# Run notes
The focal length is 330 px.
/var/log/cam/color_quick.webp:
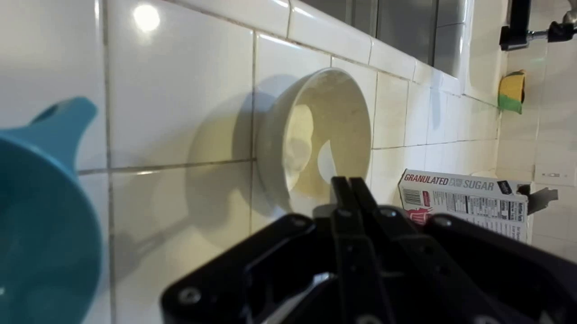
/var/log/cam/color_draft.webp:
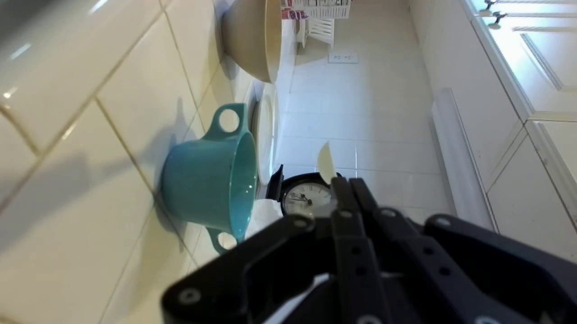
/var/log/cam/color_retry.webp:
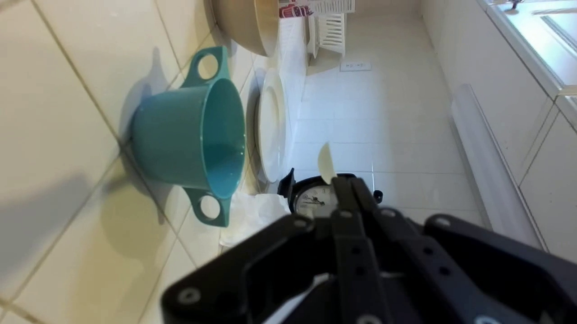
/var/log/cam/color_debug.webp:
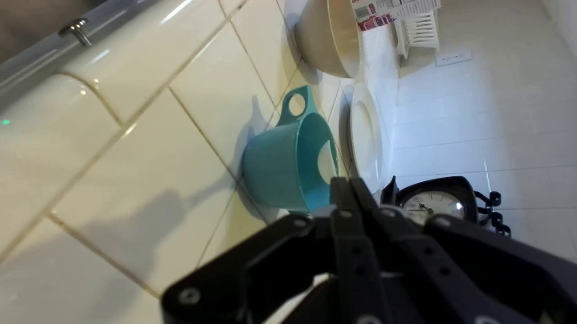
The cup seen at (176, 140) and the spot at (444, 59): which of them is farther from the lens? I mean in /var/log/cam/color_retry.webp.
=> the spot at (444, 59)
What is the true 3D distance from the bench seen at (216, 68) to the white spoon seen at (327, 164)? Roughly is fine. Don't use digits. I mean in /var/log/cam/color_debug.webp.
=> fourteen centimetres
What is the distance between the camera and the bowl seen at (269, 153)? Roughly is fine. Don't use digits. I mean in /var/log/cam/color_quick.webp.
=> twenty-three centimetres
